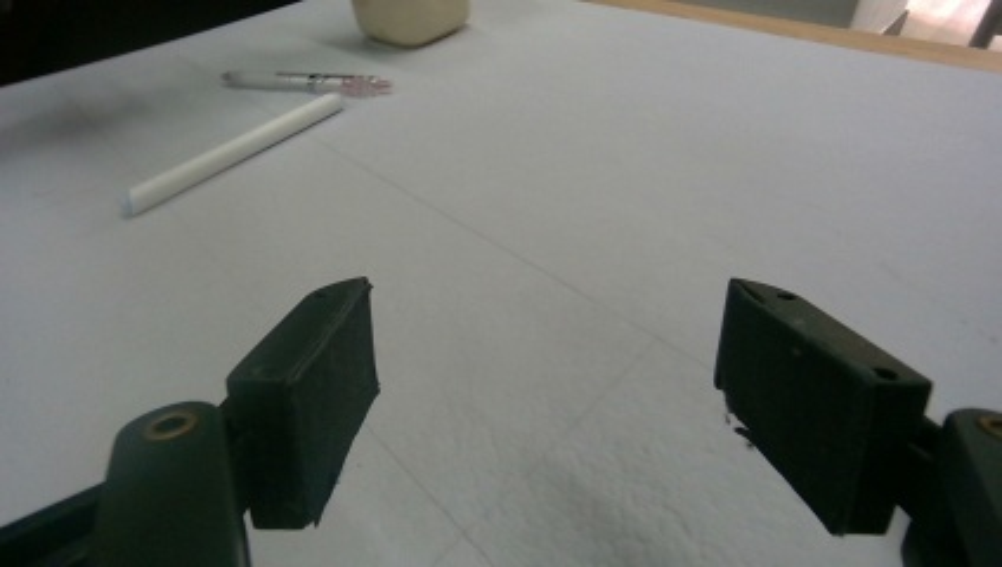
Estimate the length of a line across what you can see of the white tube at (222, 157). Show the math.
Actual size ≈ 14.1 cm
Edges: (121, 208), (338, 99)
Size in pixels = √((338 - 121)² + (208 - 99)²) = 243 px
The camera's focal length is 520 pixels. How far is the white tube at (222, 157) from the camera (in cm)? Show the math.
Depth = focal length × actual size / size in pixels = 520 × 14.1 / 243 = 30.2 cm
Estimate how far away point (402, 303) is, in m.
0.20
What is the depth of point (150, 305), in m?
0.22
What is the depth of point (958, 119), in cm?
26.5
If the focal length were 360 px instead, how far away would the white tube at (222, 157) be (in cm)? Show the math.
Depth = focal length × actual size / size in pixels = 360 × 14.1 / 243 = 20.9 cm
